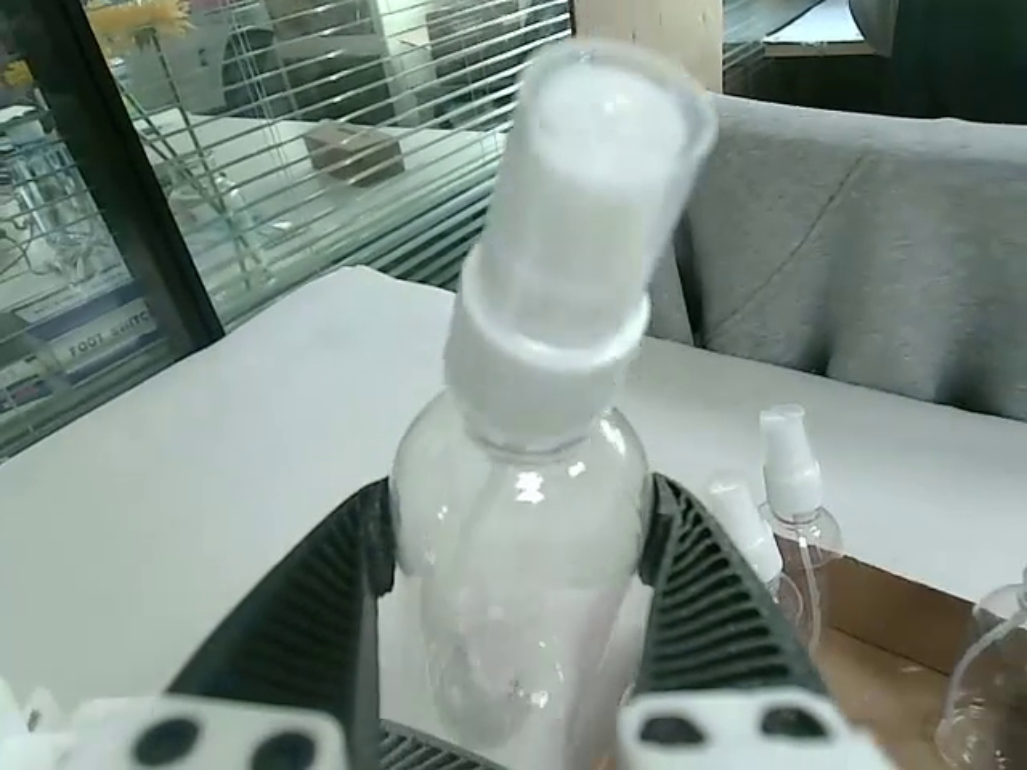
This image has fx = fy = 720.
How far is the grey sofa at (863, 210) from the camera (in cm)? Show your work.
Actual size ≈ 17.4 cm
Edges: (847, 381), (873, 116)
Size in the image = sqrt((873 - 847)^2 + (381 - 116)^2) = 266 px
Distance = focal length * actual size / size in the image = 720 * 17.4 / 266 = 47.1 cm
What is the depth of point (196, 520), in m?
0.52
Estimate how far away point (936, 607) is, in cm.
33.0
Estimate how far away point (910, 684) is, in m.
0.34
